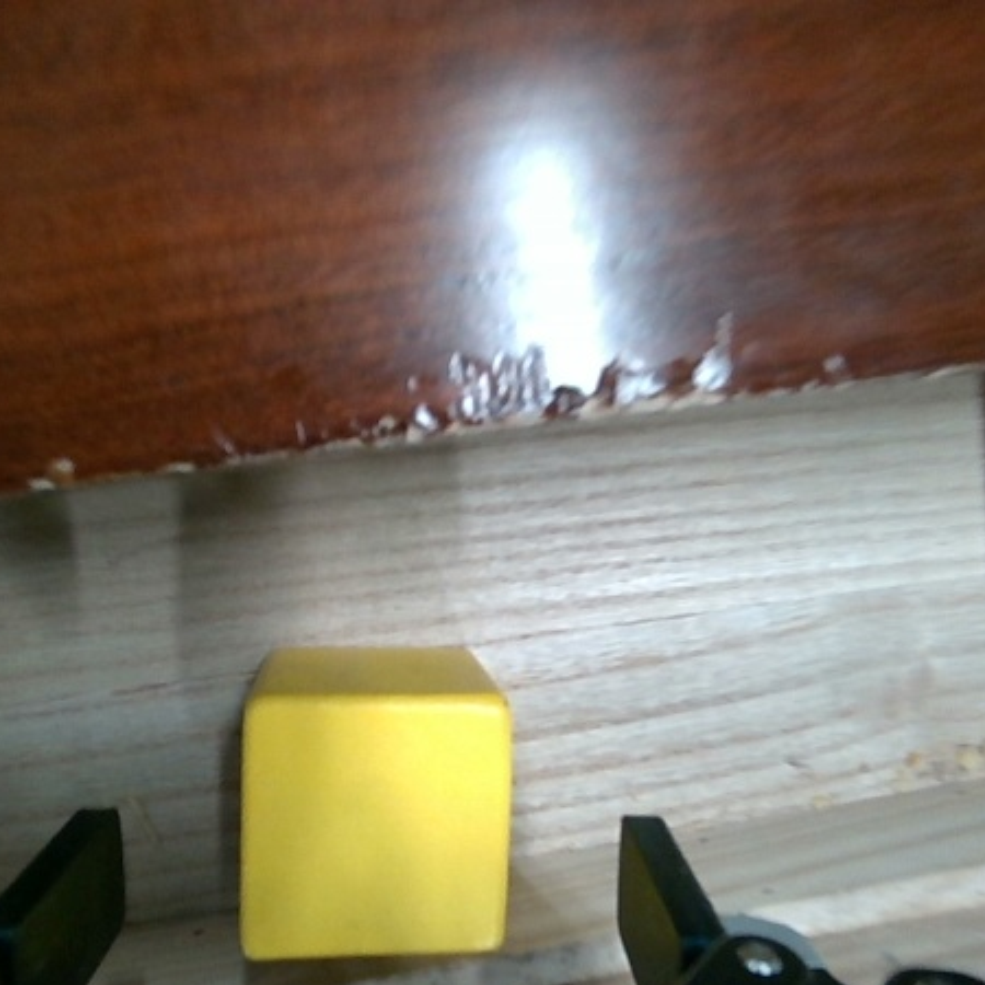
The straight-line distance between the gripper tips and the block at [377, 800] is 1.2 centimetres.
